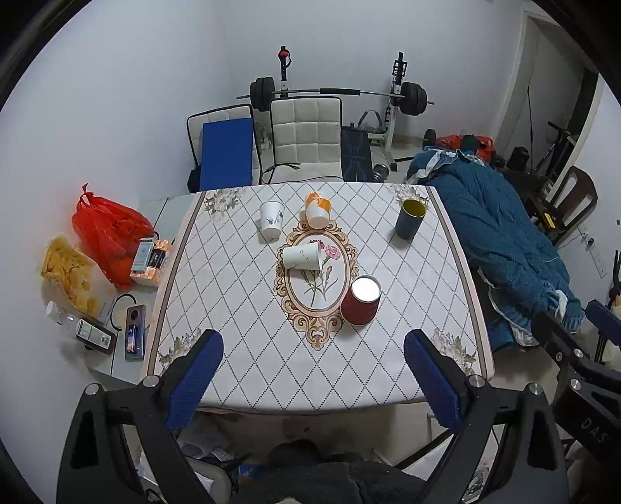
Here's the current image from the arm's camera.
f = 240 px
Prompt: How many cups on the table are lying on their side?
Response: One cup is lying on its side.

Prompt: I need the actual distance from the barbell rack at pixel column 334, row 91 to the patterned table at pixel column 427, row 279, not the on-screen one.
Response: 1826 mm

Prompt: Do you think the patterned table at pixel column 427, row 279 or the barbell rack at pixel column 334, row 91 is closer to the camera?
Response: the patterned table

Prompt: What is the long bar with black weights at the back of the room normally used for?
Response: Lifting weights for exercise

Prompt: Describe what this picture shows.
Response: Dark robotic arms or grippers reach toward a table with a diamond-patterned cloth and several cups on it, in a room with chairs, exercise equipment and a blue quilted cover.

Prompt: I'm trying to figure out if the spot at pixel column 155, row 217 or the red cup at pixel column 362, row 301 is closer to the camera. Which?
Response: the red cup

